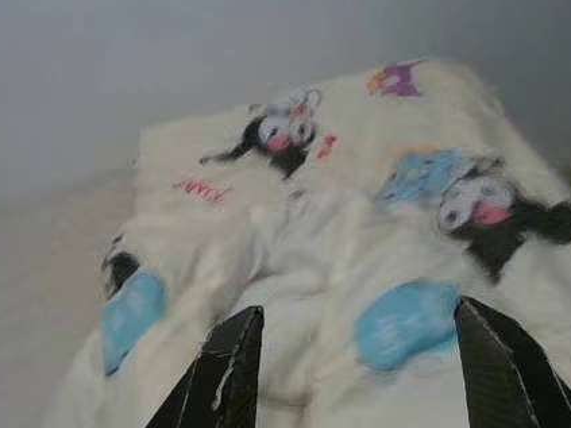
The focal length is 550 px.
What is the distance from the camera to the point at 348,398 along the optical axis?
38.9 cm

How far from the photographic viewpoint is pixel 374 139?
2.826 feet

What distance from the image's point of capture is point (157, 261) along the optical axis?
0.50 meters

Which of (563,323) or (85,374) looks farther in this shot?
(85,374)

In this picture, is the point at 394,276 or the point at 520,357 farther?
the point at 394,276

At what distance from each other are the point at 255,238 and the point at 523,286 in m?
0.26

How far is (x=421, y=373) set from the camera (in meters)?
0.38

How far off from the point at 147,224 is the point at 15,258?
0.34m

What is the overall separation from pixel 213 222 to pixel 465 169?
0.35 m

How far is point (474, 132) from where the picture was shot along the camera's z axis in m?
0.75

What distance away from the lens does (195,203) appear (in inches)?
33.88

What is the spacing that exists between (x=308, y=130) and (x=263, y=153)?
3.39 inches

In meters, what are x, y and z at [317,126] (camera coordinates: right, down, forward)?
(0.057, -0.148, 0.949)

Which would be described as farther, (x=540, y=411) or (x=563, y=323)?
(x=563, y=323)

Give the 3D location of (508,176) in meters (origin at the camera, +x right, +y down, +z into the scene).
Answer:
(0.272, -0.046, 0.665)

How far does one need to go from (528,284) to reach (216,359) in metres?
0.48

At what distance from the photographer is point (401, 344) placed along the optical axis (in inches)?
15.70

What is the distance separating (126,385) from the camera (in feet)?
1.36

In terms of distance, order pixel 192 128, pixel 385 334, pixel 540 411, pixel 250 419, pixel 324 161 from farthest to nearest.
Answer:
1. pixel 192 128
2. pixel 324 161
3. pixel 385 334
4. pixel 250 419
5. pixel 540 411

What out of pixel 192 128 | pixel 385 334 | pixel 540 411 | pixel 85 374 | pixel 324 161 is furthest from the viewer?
pixel 192 128

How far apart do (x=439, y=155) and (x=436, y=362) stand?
1.318ft

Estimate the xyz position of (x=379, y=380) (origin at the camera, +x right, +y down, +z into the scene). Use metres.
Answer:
(0.068, 0.119, 0.391)

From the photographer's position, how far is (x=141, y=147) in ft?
3.47
